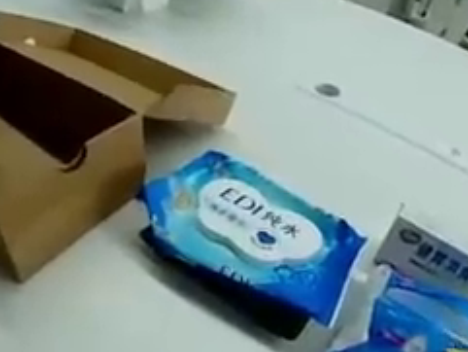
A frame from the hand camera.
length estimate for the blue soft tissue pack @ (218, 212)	0.172 m
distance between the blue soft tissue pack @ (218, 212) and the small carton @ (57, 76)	0.223 m
